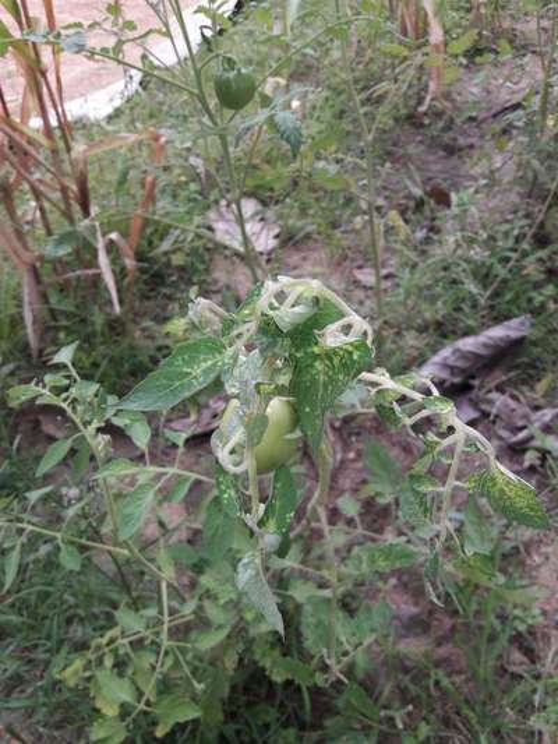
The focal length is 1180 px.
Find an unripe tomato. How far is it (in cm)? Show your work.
Position in the image: (272, 433)
Edges: (232, 399), (292, 455)
Size in pixels = √((292 − 232)² + (455 − 399)²) = 82 px
Physical size ≈ 5.1 cm
Distance = focal length × physical size / size in pixels = 1180 × 5.1 / 82 = 73.4 cm
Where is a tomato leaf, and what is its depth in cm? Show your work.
Position in the image: (324, 381)
Edges: (300, 427), (352, 341)
Size in pixels = √((352 − 300)² + (427 − 341)²) = 100 px
Physical size ≈ 5.9 cm
Distance = focal length × physical size / size in pixels = 1180 × 5.9 / 100 = 69.6 cm
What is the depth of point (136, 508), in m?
0.902
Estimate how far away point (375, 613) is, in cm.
101.0
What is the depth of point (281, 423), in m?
0.731
